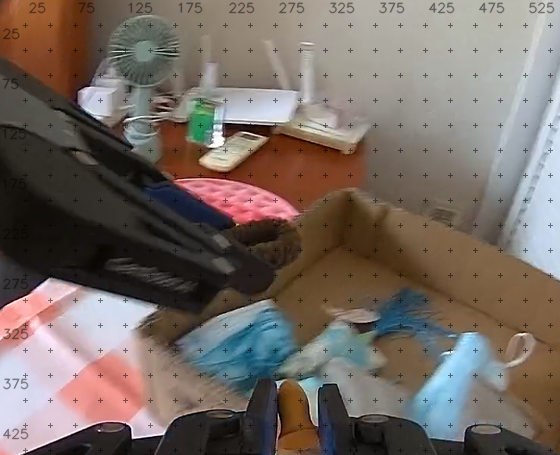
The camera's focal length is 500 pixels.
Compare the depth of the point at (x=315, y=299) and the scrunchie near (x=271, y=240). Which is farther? the point at (x=315, y=299)
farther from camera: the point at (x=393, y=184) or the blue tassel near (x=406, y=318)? the point at (x=393, y=184)
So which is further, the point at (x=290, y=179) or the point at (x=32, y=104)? the point at (x=290, y=179)
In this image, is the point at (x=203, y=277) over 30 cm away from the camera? no
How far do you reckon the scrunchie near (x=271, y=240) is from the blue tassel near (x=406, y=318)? about 20.4 cm
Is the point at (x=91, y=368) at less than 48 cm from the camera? yes
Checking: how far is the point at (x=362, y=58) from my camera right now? about 90.9 cm
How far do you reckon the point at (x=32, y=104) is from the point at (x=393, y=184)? about 95.3 cm
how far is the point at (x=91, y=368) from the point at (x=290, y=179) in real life about 45.7 cm
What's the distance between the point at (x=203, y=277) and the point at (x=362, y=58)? about 85.1 cm
